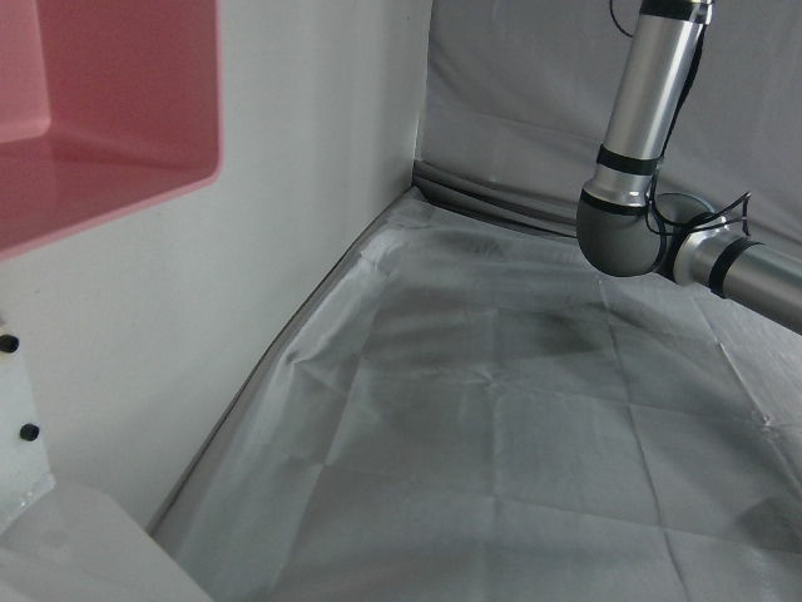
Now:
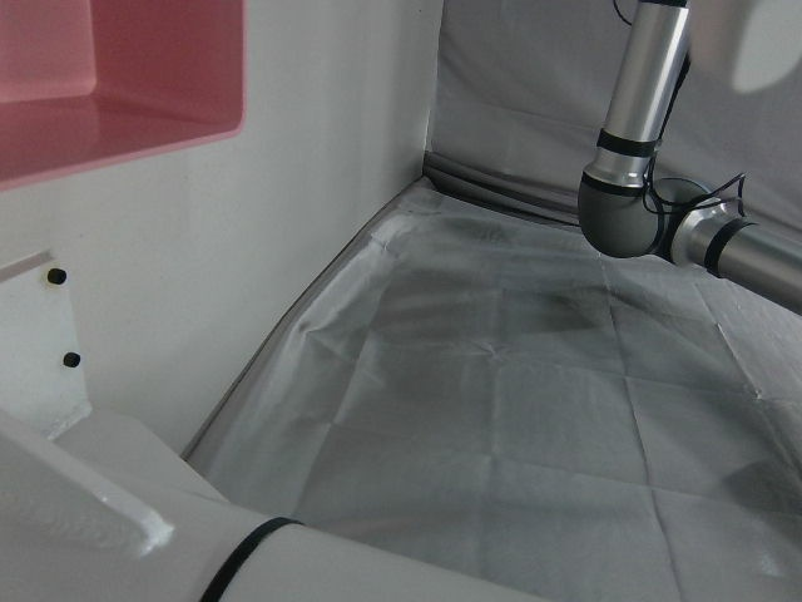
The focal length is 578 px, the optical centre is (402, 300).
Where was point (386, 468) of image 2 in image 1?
[383, 516]
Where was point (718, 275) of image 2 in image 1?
[723, 295]
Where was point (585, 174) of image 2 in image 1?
[585, 192]
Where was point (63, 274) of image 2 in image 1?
[15, 340]
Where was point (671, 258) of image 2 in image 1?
[673, 278]
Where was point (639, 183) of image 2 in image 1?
[641, 202]
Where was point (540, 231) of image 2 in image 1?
[534, 244]
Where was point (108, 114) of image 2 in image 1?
[64, 160]
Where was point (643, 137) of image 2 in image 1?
[645, 155]
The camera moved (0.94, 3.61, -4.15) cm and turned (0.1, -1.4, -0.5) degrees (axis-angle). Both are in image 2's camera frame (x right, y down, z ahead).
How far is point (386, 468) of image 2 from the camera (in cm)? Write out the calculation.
Same point in image 1: (383, 516)
Lens distortion: small
Corrected for the turn = (383, 516) rotated by (-0.1, 1.4, 0.5) degrees = (395, 517)
Parallax in y = 517 - 468 = 49 px
Pixels from centre = 517 - 300 = 217 px
Depth = (focal length * move down - pixels from centre * move ahead) / parallax = (578 * 3.61 - 217 * (-4.15)) / 49 = (2086.58 - (-900.55)) / 49 = 2987.13 / 49 = 61.0 cm
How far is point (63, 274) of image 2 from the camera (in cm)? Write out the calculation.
Same point in image 1: (15, 340)
Lens distortion: small
Corrected for the turn = (15, 340) rotated by (-0.1, 1.4, 0.5) degrees = (35, 337)
Parallax in y = 337 - 274 = 63 px
Pixels from centre = 337 - 300 = 37 px
Depth = (focal length * move down - pixels from centre * move ahead) / parallax = (578 * 3.61 - 37 * (-4.15)) / 63 = (2086.58 - (-153.55)) / 63 = 2240.13 / 63 = 35.6 cm
